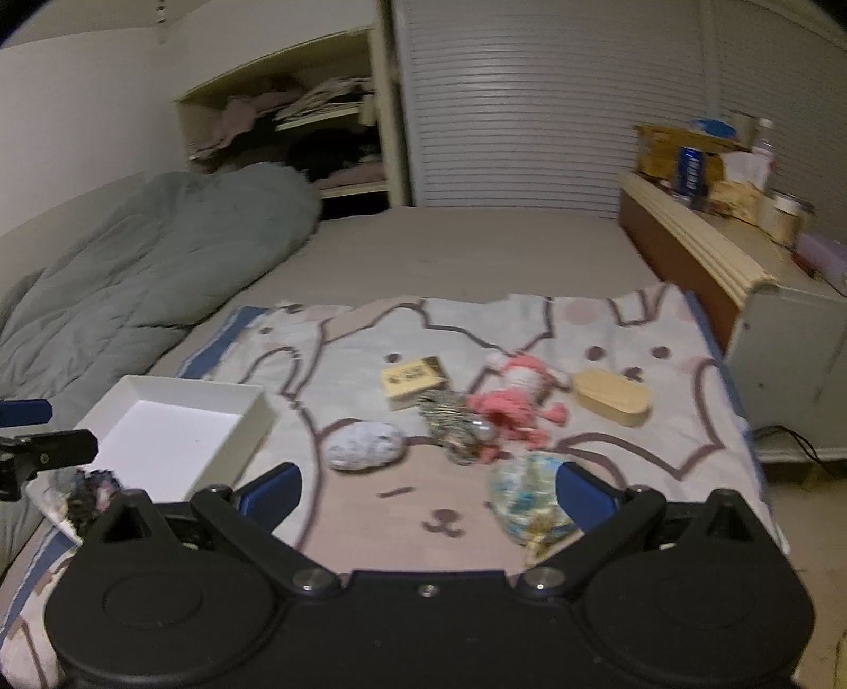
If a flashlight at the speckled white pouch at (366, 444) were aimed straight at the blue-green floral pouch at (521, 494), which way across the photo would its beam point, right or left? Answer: right
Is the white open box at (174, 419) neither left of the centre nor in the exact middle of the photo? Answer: no
